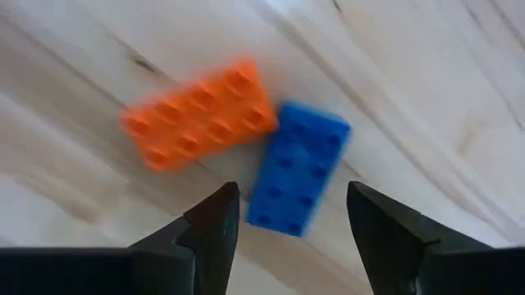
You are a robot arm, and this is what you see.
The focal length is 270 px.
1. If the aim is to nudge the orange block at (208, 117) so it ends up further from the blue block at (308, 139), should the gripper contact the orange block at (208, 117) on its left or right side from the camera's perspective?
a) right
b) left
a
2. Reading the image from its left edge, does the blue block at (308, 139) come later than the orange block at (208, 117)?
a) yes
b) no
a
